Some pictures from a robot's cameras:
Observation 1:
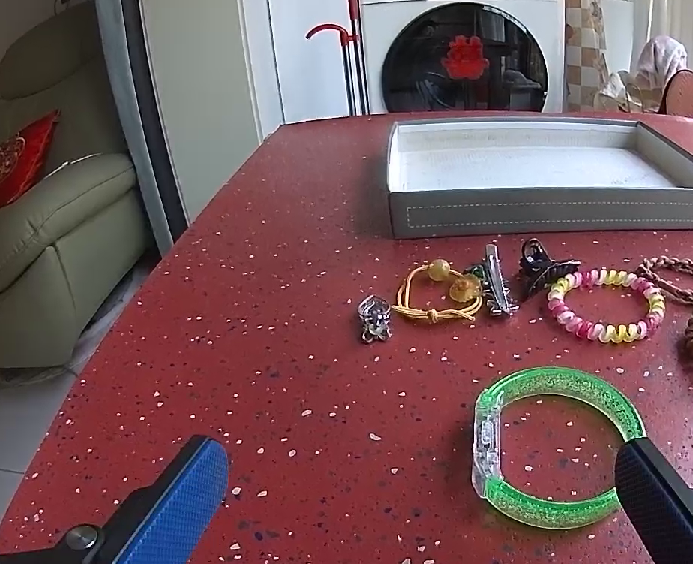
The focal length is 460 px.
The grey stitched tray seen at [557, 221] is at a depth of 31 centimetres.
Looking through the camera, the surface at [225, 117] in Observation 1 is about 109 centimetres away.
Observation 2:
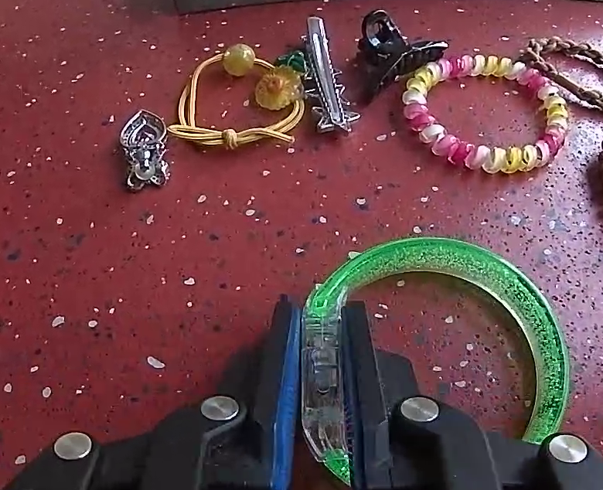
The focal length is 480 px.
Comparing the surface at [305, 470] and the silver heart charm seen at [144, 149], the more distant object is the silver heart charm seen at [144, 149].
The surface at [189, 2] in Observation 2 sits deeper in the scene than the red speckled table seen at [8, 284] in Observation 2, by 7 centimetres.
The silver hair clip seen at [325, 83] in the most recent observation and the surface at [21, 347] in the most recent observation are 14 centimetres apart.
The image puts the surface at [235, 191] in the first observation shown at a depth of 48 centimetres.
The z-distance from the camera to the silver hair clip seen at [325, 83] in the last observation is 18 centimetres.
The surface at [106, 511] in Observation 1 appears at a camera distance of 18 centimetres.
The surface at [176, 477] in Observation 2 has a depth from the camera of 7 centimetres.
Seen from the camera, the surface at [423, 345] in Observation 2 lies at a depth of 13 centimetres.
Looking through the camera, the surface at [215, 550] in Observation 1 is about 16 centimetres away.
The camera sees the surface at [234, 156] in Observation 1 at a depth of 114 centimetres.
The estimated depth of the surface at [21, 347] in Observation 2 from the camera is 13 centimetres.
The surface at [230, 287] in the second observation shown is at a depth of 14 centimetres.
